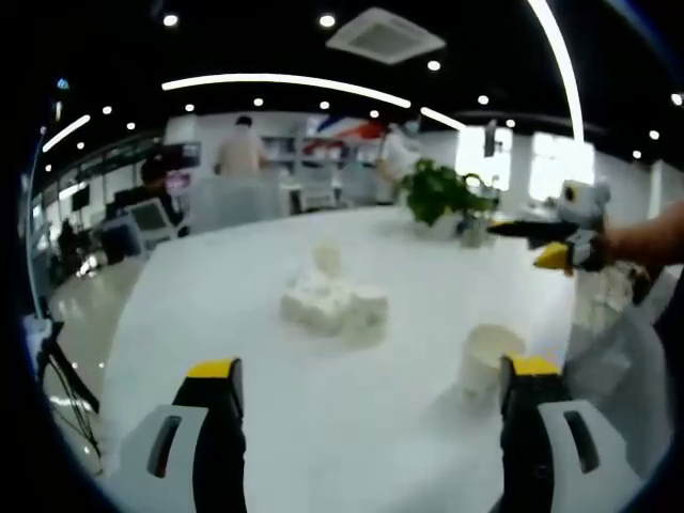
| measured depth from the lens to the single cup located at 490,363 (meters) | 0.18 |
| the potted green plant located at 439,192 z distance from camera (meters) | 0.73 |
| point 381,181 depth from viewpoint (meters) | 1.65 |
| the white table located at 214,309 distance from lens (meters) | 0.38 |
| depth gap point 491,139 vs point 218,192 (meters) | 0.86 |
